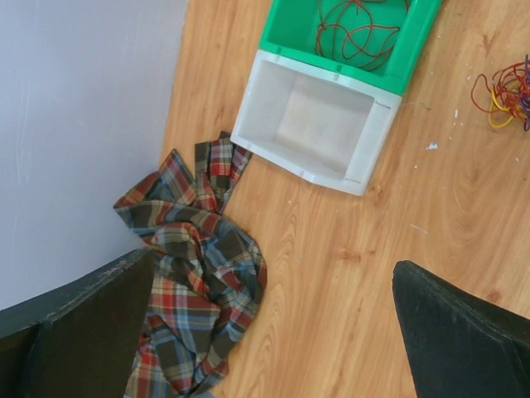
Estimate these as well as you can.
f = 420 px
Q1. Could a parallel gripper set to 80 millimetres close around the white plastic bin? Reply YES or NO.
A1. NO

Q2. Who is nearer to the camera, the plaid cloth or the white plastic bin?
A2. the white plastic bin

